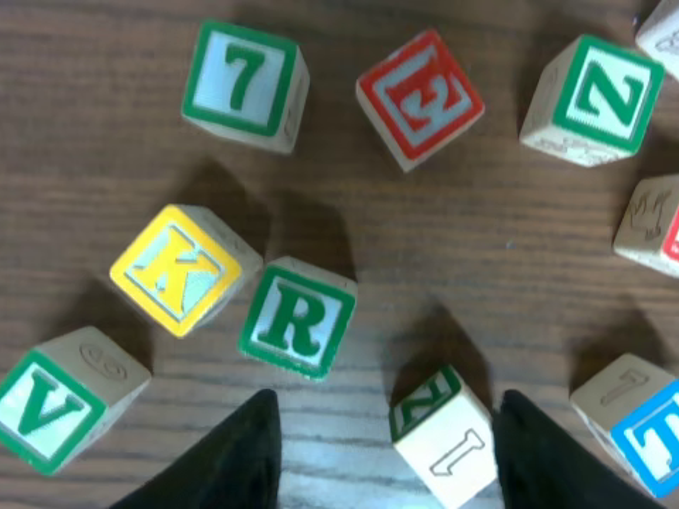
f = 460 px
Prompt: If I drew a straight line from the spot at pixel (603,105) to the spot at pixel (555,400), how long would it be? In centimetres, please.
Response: 11.0 cm

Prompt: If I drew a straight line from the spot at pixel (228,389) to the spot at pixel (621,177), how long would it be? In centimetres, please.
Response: 16.9 cm

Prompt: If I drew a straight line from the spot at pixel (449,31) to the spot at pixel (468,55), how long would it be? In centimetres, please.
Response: 1.1 cm

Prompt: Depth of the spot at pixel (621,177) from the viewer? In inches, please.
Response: 6.5 in

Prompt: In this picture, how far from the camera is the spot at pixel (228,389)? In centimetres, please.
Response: 17.8 cm

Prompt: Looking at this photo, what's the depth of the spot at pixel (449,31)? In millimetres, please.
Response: 165 mm

